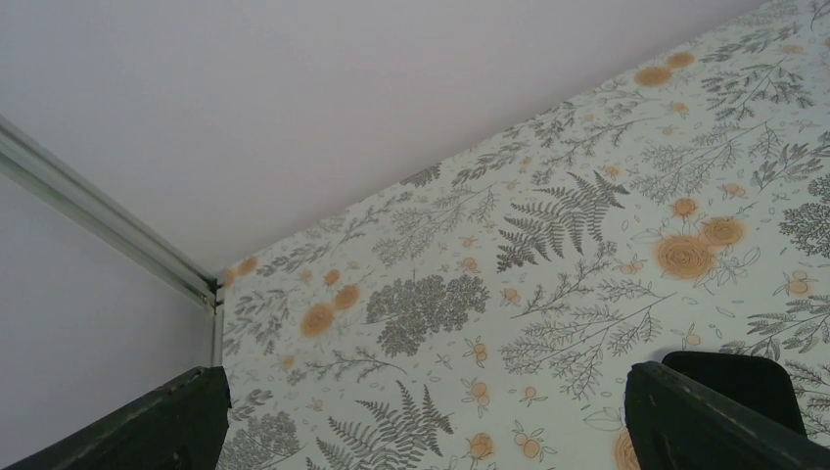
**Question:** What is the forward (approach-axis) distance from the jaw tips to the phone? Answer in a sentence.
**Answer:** The forward offset of the phone from the gripper's fingertips along the gripper's axis is 15.1 cm.

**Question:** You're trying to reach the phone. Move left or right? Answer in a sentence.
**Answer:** The phone is positioned to the gripper's right.

